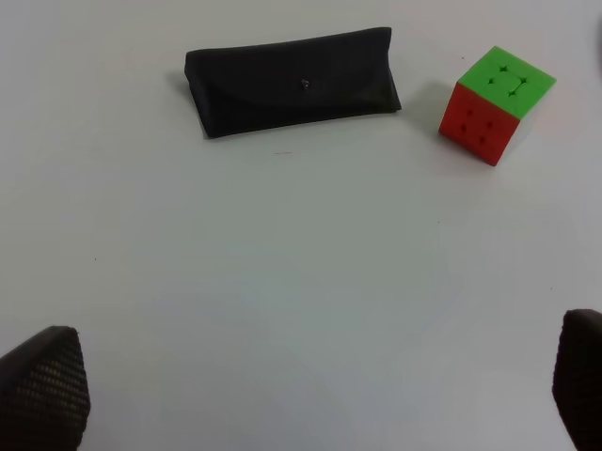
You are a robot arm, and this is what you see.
Query: What's the minimum gripper opening that fits around the cube? Measure in metres.
Result: 0.056 metres
Query: distance from camera to the cube? Measure in metres.
Result: 0.406 metres
